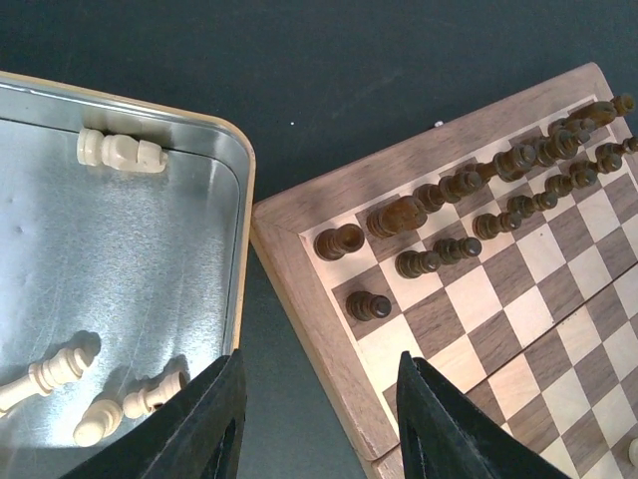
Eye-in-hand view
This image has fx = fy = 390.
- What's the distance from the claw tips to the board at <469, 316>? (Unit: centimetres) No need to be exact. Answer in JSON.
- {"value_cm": 16}
